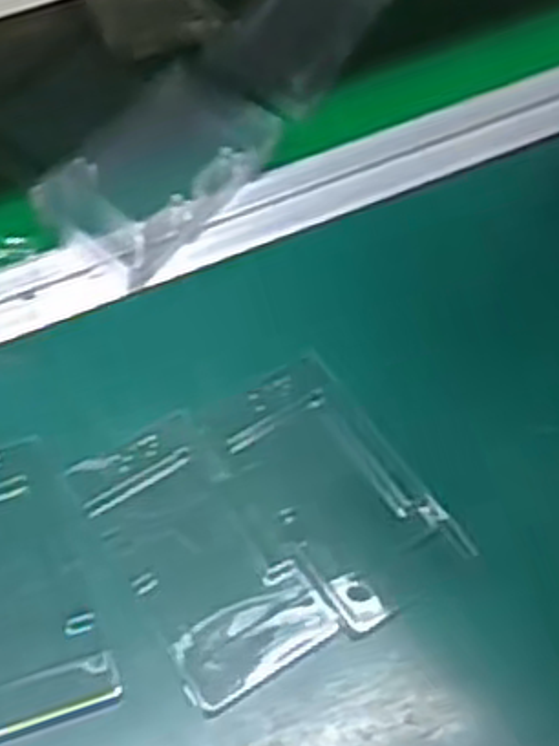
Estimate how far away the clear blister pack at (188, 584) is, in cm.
53.6
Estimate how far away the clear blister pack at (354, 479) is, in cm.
55.7
